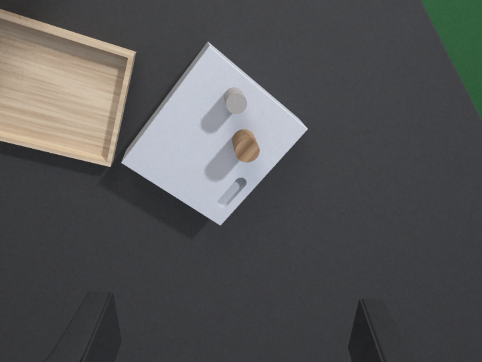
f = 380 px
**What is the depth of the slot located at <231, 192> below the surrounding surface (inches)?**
around 0.2in

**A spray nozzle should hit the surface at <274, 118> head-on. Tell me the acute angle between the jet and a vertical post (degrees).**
around 0°

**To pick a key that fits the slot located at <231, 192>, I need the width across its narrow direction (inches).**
around 0.4in

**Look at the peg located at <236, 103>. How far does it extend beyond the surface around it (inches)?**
around 0.7in

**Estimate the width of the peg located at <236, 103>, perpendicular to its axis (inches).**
around 0.6in

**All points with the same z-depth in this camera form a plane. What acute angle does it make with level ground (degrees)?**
around 27°

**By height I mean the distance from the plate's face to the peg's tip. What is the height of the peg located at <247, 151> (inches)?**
around 0.9in

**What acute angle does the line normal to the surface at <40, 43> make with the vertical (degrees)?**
around 0°

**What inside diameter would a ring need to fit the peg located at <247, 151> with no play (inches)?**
around 0.7in

